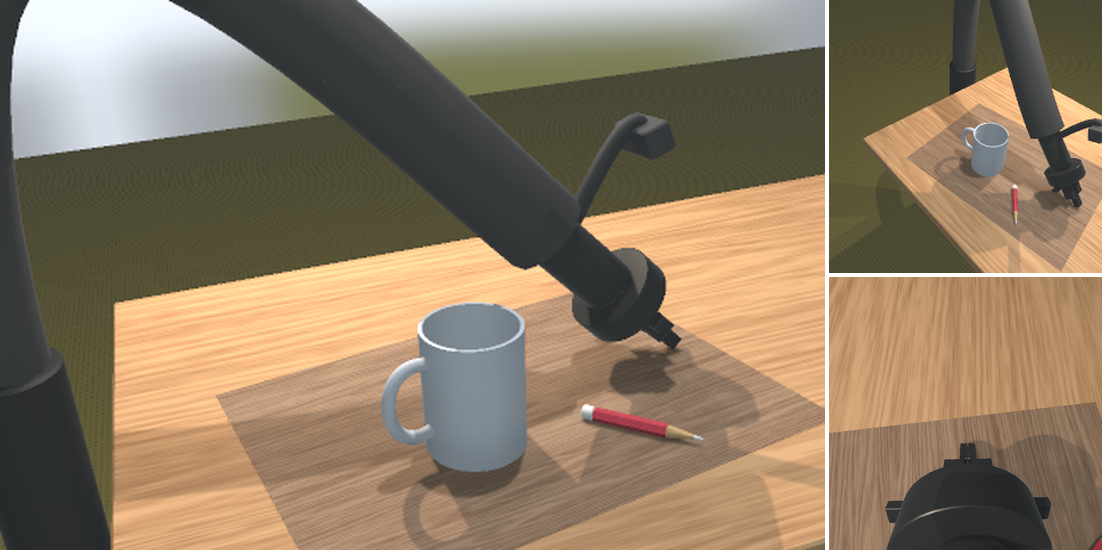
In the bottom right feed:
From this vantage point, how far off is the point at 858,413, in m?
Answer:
0.181 meters
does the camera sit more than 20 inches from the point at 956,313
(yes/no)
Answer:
No
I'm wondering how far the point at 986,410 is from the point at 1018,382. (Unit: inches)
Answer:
1.9 inches
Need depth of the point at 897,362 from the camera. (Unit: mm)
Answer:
202 millimeters
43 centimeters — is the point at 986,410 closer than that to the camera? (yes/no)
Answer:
Yes
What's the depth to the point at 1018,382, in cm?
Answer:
20.1 centimeters
